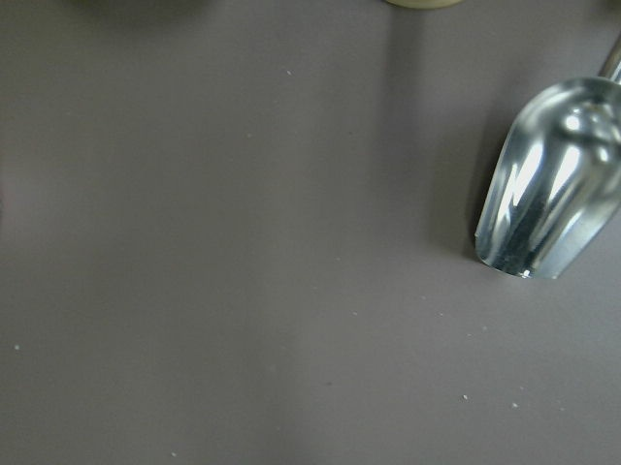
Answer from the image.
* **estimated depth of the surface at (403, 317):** 348 millimeters
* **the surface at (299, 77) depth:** 343 millimeters
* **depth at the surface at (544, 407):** 350 millimeters
